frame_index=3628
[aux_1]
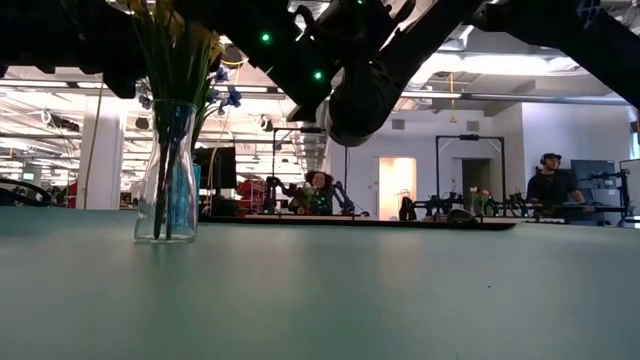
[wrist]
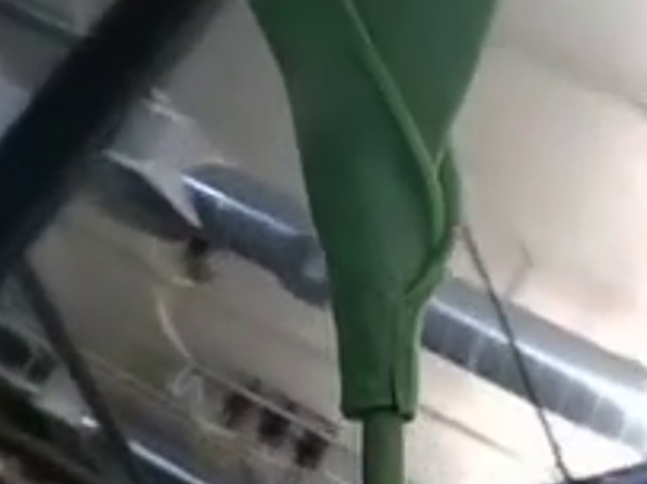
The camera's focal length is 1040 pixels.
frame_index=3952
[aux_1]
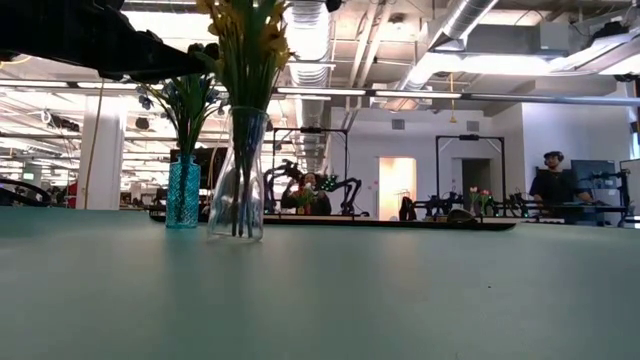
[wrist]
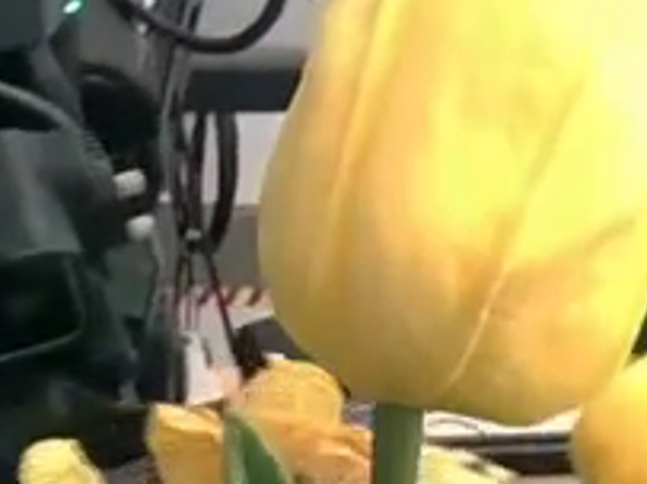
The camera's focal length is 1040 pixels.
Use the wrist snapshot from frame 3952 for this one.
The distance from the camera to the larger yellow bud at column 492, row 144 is 9.3 cm.
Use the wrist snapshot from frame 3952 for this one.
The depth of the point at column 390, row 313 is 9.6 cm.
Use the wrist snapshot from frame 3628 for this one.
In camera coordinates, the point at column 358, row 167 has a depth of 12.0 cm.
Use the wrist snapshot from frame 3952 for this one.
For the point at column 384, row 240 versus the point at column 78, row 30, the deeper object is the point at column 78, row 30.
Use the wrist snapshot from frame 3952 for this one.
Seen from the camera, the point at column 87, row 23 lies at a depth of 29.4 cm.
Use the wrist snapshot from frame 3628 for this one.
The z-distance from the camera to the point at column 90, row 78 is 51.2 cm.
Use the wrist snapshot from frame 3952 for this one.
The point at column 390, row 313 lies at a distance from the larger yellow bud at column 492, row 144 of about 1.8 cm.
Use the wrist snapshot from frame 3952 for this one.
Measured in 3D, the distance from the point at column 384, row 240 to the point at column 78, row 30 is 20.7 cm.
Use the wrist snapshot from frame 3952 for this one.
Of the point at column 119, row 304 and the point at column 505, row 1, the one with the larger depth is the point at column 119, row 304.
